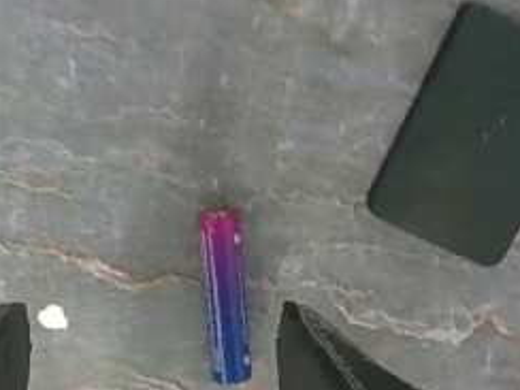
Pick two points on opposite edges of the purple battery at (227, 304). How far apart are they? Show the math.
True size: about 4.3 cm
Edge pixels: (218, 210), (235, 382)
Size in the image = sqrt((235 - 218)^2 + (382 - 210)^2) = 173 px
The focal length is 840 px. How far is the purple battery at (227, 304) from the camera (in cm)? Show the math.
Distance = focal length * true size / size in the image = 840 * 4.3 / 173 = 20.9 cm
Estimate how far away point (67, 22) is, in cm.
19.6
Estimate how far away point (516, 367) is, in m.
0.220
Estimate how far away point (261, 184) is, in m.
0.206
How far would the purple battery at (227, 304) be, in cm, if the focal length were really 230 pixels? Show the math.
Distance = focal length * true size / size in the image = 230 * 4.3 / 173 = 5.7 cm
